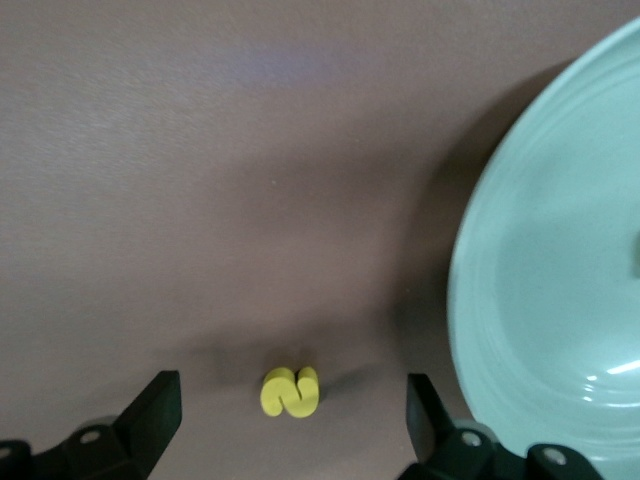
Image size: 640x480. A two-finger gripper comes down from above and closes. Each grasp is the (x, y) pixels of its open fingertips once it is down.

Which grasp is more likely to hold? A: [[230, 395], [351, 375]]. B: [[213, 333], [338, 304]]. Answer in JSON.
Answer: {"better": "A", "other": "misses"}

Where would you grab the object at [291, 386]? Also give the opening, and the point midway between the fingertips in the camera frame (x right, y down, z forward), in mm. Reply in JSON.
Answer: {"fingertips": [[291, 346], [291, 429]], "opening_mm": 41, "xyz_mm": [-14, 64, 167]}

